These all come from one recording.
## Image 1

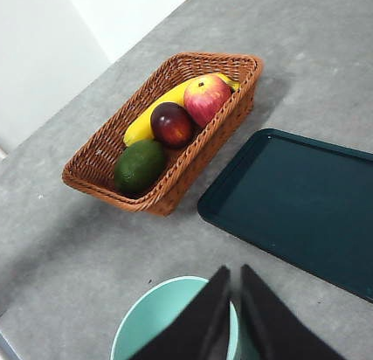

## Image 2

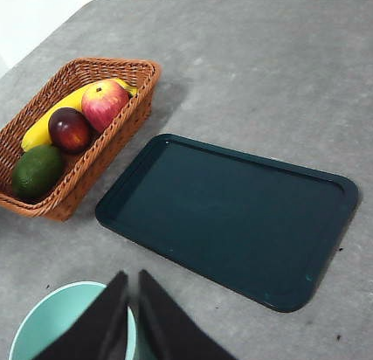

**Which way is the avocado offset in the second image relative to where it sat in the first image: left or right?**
Left.

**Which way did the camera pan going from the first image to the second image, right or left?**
Right.

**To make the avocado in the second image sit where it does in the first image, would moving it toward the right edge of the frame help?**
Yes.

